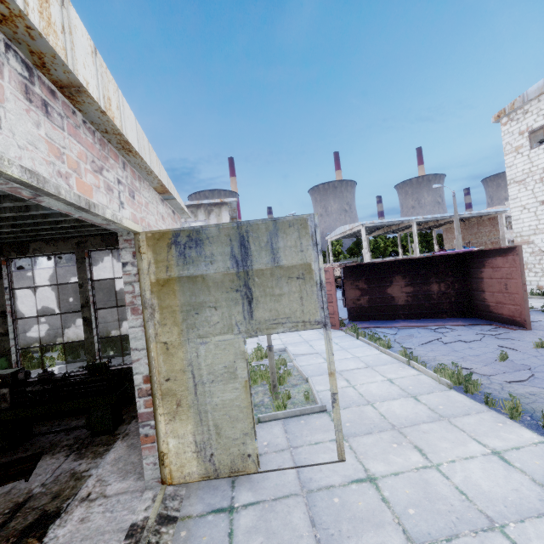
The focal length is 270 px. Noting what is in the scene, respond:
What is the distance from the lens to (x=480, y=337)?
960cm

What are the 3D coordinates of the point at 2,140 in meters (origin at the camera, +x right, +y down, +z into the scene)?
(-1.79, -0.87, 1.81)

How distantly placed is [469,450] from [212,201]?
16.1m

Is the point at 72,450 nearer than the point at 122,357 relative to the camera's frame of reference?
Yes

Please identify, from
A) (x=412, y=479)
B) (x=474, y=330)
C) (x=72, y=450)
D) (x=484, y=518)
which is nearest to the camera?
(x=484, y=518)

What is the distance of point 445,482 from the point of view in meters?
3.74

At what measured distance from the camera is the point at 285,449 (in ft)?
15.8

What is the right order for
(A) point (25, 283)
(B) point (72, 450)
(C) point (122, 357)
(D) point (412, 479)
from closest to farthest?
1. (D) point (412, 479)
2. (B) point (72, 450)
3. (C) point (122, 357)
4. (A) point (25, 283)

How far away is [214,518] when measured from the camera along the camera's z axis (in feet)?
11.8

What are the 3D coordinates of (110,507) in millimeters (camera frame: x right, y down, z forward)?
(-2266, 3318, 3826)

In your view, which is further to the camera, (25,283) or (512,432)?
(25,283)

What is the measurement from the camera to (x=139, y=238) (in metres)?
4.15

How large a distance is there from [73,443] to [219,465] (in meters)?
3.68

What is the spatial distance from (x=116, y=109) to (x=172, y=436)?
4497 mm

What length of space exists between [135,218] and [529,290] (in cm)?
2145

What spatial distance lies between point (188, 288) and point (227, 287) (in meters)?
0.59

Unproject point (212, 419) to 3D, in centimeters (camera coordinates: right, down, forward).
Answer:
(-91, 224, 412)

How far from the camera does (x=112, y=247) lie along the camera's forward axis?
7270 mm

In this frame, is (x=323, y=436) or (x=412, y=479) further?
(x=323, y=436)

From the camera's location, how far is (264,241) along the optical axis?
4172mm

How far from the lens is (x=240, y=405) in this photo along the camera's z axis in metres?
4.14

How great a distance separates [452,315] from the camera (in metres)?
12.6

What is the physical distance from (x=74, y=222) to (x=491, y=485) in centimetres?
823
